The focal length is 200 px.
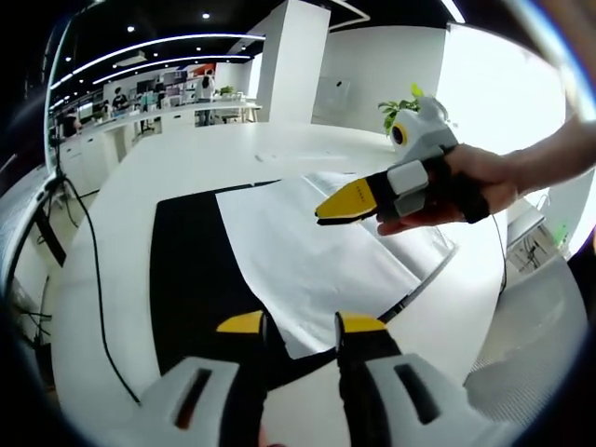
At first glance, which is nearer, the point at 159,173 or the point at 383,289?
the point at 383,289

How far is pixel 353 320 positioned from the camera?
0.318 ft

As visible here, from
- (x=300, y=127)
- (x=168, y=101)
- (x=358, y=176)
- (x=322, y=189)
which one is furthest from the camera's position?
(x=168, y=101)

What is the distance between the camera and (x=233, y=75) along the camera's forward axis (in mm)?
5196

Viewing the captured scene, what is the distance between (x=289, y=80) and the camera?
225.8 cm

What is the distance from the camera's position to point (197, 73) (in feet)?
14.85

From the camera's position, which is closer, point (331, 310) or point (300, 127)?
point (331, 310)

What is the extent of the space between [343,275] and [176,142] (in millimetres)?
729

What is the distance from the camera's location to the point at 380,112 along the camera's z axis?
2360mm

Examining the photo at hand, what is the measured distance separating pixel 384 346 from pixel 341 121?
137.87 inches

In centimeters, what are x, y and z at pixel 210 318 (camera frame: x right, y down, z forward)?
(-8.3, 8.9, 15.4)

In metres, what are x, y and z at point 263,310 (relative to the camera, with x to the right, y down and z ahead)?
(-0.036, 0.083, 0.173)

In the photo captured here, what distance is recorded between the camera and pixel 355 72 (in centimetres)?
240.3

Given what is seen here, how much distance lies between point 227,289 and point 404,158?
24.3 centimetres

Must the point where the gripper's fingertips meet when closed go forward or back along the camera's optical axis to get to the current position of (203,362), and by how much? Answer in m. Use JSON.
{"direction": "back", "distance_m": 0.061}

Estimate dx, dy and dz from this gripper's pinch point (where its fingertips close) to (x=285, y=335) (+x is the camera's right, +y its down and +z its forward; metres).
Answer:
(-0.017, 0.041, 0.038)

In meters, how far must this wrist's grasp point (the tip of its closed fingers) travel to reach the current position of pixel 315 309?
0.07

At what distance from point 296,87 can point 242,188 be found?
2.81 m

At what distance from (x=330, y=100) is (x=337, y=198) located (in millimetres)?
3578

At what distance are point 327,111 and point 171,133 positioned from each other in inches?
122.37

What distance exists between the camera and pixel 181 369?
46 millimetres

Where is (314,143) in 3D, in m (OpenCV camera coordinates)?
(0.051, -0.297, 0.687)

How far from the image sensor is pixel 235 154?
0.50 meters

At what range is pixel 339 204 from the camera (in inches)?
6.49

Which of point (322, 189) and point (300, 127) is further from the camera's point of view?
point (300, 127)

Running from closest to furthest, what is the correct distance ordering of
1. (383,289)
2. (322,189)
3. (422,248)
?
(383,289) < (422,248) < (322,189)

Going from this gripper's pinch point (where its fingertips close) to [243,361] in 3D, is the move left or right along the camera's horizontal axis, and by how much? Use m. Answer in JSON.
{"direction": "left", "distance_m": 0.026}
